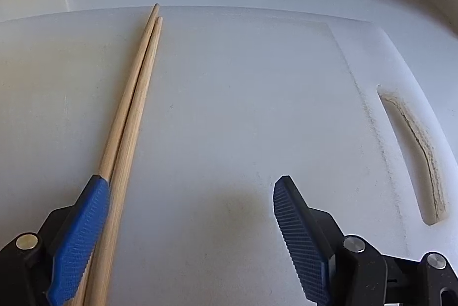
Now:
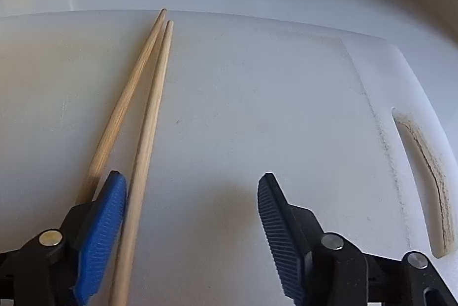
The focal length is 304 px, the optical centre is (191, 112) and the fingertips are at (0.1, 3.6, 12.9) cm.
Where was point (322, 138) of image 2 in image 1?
[310, 117]
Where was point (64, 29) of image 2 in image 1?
[63, 29]
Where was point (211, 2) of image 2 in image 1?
out of view
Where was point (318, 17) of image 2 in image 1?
[305, 5]
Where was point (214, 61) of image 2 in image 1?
[204, 51]
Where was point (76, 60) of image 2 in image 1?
[75, 57]
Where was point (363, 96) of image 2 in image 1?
[348, 76]
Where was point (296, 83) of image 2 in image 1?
[283, 67]
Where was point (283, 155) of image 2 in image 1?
[273, 137]
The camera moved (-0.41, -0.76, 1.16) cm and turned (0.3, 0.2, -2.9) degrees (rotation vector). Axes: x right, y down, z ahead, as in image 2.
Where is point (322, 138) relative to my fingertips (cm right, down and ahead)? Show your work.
In image 1: (310, 117)
Lens distortion: too large to triangulate
Depth ≈ 14.7 cm
Right of the camera ≈ 6.8 cm
Down from the camera ≈ 1.4 cm
From the fingertips = (right, down, depth) - fingertips = (6.8, 1.4, 14.7) - (0.1, 3.6, 12.9) = (6.7, -2.2, 1.8) cm
If I closed now, would that point be between the fingertips? no
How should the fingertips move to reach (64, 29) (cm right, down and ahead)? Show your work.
In image 1: (63, 29)
Lens distortion: too large to triangulate
Depth ≈ 21.5 cm
Right of the camera ≈ -9.8 cm
Down from the camera ≈ -6.5 cm
From the fingertips = (right, down, depth) - fingertips = (-9.8, -6.5, 21.5) - (0.1, 3.6, 12.9) = (-9.9, -10.1, 8.6) cm
If I closed now, would that point be between the fingertips? no
